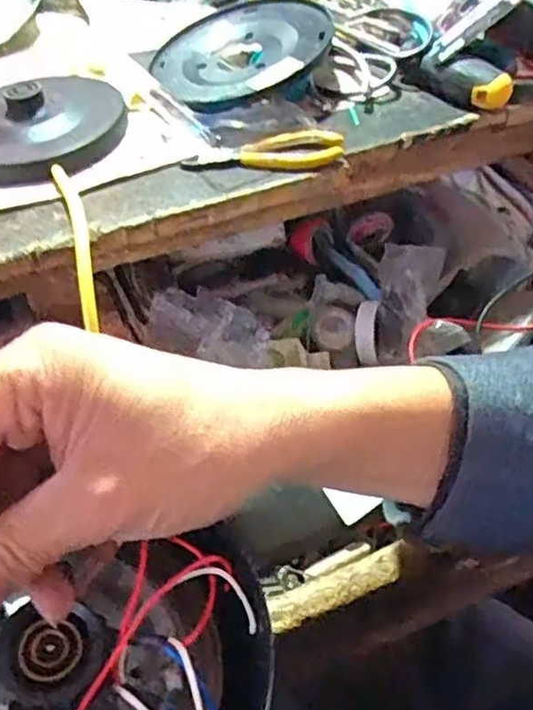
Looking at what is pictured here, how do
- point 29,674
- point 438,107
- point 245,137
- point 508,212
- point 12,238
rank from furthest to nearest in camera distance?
point 508,212, point 438,107, point 245,137, point 12,238, point 29,674

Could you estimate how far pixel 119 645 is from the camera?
0.759ft

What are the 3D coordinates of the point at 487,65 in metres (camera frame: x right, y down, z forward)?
(0.154, -0.202, 0.494)

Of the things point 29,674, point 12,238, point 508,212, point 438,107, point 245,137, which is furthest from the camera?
point 508,212

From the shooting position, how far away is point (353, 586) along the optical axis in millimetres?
353

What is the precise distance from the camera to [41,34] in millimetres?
630

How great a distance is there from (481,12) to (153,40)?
278 millimetres

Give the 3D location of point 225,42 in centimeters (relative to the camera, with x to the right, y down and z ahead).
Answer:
(-3.4, -25.2, 54.9)

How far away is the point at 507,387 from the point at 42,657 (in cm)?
20.0

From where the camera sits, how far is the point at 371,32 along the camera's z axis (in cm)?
56.4

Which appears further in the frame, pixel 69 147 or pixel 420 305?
pixel 420 305

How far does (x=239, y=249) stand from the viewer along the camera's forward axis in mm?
597

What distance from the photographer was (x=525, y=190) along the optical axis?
0.58 m

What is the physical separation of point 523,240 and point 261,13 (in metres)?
0.28

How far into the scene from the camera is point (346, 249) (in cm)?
60.1

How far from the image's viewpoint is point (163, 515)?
0.694 ft

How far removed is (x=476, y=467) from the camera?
26.9cm

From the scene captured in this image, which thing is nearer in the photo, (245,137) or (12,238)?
(12,238)

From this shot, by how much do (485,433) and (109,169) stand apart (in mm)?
319

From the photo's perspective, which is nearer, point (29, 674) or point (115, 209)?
point (29, 674)

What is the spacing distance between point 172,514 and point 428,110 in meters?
0.41

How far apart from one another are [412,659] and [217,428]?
13.52 inches

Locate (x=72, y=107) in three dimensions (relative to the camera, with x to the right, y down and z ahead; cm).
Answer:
(-14.6, -18.5, 49.7)
